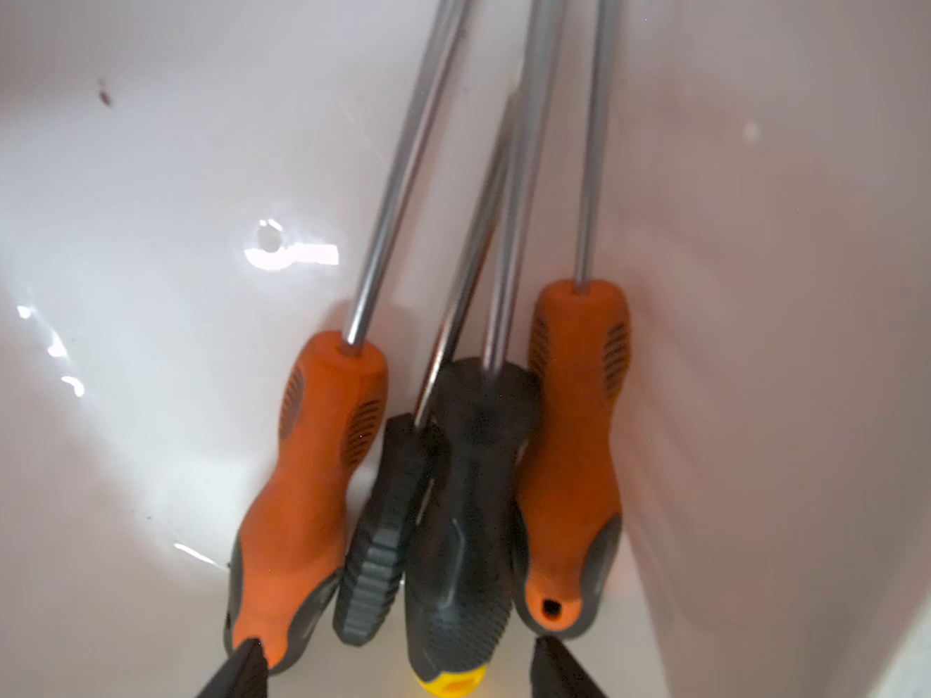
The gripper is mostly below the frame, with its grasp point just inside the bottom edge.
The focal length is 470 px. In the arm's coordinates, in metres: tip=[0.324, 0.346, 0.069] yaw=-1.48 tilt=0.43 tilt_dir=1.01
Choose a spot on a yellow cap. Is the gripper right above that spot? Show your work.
Yellow cap: at (454, 684)
Where the gripper would land: (440, 608)
Gap right in the image ≈ 0.003 m
Gap up in the image ≈ -0.023 m
Image right, in the arm's axes = (cos(yaw), sin(yaw)) = (cos(-1.48), sin(-1.48)) = (0.091, -0.996)
Image up, in the arm's axes = (-sin(yaw), cos(yaw)) = (0.996, 0.091)
Move = gap right · image right + gap up · image up = 0.003 · (0.091, -0.996) + (-0.023) · (0.996, 0.091) = (-0.023, -0.005) m
New position = tip + move = (0.324, 0.346) + (-0.023, -0.005) = (0.301, 0.341) m
Length of the move = √((-0.023)² + (-0.005)²) = 0.024 m
Lined up (within 0.02 m)? 0.024 ≥ 0.02, so no
